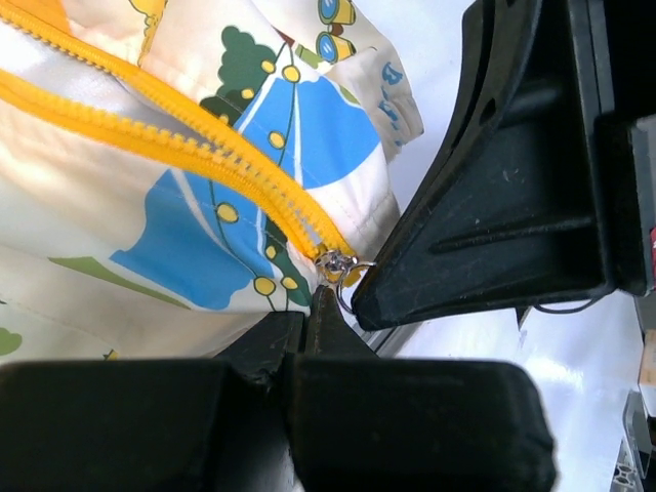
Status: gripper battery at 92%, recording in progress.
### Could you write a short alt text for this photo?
A black gripper holds a patterned fabric item near the end of its zipper.

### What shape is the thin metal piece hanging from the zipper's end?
It is a rounded loop, like a ring.

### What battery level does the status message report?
92%

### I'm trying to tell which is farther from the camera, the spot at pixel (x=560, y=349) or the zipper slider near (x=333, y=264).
spot at pixel (x=560, y=349)

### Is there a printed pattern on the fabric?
Yes, there is.

